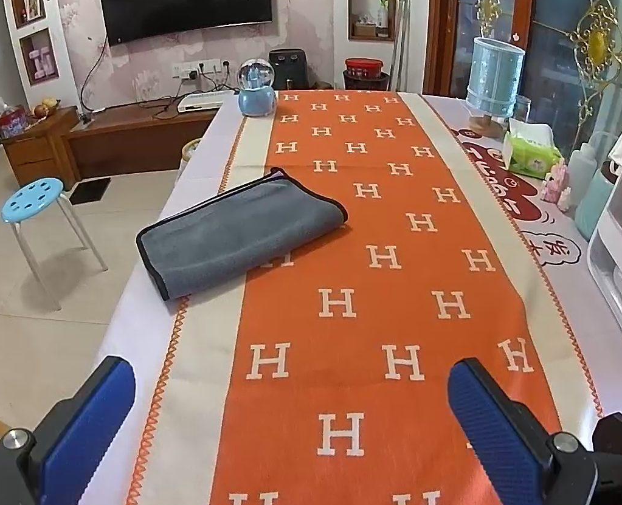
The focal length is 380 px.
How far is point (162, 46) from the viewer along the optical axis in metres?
2.058

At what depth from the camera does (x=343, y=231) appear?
0.578m

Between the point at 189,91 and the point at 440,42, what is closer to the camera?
the point at 440,42

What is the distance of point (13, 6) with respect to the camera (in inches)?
60.96

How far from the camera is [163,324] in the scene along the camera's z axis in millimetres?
438

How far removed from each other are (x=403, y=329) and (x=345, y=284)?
0.100 metres

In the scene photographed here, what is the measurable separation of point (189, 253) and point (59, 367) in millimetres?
1140

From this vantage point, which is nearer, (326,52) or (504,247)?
(504,247)

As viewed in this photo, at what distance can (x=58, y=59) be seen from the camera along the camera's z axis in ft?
6.299

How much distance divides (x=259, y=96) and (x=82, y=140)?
6.031ft

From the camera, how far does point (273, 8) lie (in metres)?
1.954

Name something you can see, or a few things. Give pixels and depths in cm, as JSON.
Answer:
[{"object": "snow globe", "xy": [256, 92], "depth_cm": 91.2}, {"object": "orange runner", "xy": [368, 304], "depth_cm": 46.7}, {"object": "tissue pack", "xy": [529, 152], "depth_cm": 70.2}, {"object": "blue stool", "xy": [37, 198], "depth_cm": 122.1}, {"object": "blue bucket", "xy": [496, 76], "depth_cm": 76.7}]

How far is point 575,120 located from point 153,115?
87.06 inches

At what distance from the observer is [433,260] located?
52.7 cm

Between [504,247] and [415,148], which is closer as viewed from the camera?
[504,247]

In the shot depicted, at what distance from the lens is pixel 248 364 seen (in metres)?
0.400

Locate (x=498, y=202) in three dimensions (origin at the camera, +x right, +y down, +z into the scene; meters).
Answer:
(0.360, -0.095, 0.648)

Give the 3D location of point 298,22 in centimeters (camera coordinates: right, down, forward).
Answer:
(-5.5, -144.2, 202.5)
